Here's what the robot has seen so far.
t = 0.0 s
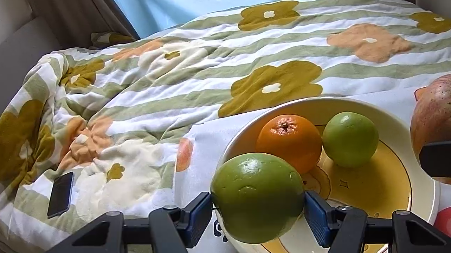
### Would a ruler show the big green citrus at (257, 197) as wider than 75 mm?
No

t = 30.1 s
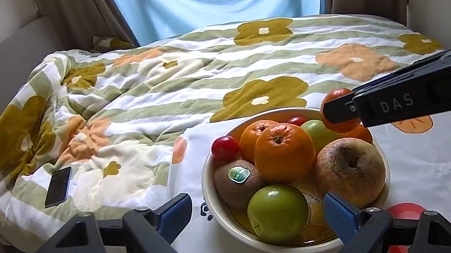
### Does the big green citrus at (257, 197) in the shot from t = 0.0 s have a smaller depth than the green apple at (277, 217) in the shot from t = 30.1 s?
Yes

